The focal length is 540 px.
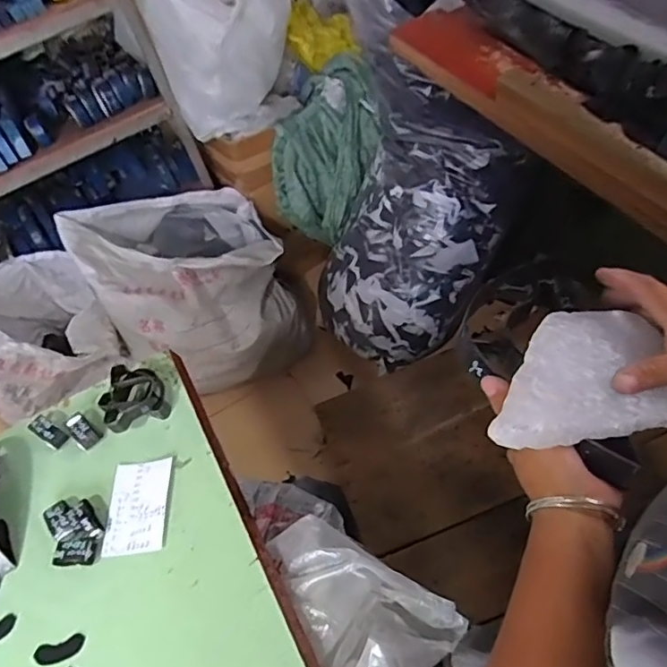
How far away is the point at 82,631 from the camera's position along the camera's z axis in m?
0.756

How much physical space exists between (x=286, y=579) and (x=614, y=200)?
69.0cm

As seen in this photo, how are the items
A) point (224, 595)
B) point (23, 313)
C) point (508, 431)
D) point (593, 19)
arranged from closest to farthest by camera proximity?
point (508, 431) → point (224, 595) → point (593, 19) → point (23, 313)

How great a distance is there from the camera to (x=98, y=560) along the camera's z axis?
0.812 metres

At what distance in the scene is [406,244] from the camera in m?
1.565

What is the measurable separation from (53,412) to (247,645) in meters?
0.580

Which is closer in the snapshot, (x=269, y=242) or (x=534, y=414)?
(x=534, y=414)

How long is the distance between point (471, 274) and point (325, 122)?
626 millimetres

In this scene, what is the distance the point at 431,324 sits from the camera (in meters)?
1.665

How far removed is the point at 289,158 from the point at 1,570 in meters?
1.299

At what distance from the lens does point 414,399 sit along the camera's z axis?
5.148 ft

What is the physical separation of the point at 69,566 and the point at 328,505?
43.3 cm

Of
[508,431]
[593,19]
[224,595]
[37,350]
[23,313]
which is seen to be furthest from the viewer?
[23,313]

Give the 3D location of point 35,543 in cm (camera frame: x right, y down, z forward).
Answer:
(-47.1, 33.5, 84.3)

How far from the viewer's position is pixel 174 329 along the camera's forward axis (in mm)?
1637

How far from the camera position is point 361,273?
1679 millimetres

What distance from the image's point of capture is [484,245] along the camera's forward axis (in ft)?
5.034

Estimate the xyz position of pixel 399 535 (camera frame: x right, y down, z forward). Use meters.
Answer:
(0.173, 0.528, 1.350)

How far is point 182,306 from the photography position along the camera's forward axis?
5.404 feet

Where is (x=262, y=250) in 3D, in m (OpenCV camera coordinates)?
(-0.224, -0.255, 1.796)

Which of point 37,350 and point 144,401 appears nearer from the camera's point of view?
point 144,401

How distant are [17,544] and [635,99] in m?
1.126

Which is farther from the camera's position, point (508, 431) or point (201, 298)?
point (201, 298)
